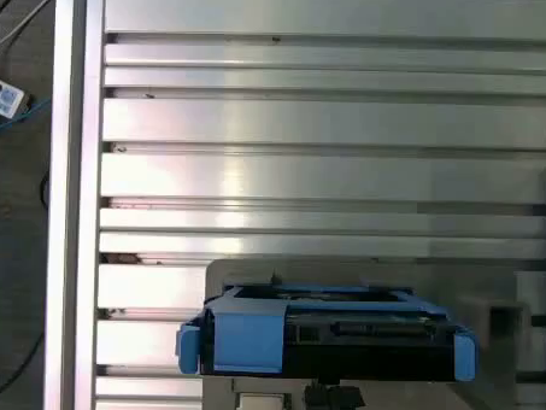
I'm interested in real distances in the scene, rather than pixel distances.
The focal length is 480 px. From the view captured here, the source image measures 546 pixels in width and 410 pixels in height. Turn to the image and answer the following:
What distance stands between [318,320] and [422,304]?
0.228 feet

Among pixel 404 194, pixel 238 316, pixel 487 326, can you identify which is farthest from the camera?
pixel 404 194

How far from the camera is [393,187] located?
341 millimetres

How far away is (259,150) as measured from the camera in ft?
1.15

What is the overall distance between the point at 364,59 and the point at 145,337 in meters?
0.26

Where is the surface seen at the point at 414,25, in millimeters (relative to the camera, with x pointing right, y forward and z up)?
(103, 349, 131)

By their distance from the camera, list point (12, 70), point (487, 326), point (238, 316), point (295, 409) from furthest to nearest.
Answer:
point (12, 70), point (295, 409), point (487, 326), point (238, 316)

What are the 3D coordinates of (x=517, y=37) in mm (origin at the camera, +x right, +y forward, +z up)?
(179, 344, 122)

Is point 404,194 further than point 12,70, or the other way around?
point 12,70

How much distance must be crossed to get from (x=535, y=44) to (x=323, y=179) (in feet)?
0.61

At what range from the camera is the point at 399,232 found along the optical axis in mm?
338

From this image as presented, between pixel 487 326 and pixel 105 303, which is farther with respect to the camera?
pixel 105 303

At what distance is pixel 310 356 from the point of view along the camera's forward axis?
0.596 ft

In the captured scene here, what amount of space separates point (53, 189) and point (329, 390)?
26.8 centimetres

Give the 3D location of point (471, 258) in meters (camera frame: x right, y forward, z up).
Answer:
(0.142, 0.333, -0.038)

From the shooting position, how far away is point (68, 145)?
1.160 ft

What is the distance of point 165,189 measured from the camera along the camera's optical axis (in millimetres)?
350

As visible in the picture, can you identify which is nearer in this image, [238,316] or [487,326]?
[238,316]

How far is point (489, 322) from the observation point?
0.30m

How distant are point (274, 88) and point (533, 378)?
0.915 ft

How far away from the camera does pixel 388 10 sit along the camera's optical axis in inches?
13.82

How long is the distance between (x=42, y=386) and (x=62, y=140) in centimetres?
104.2

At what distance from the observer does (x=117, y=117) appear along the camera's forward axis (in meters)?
0.36
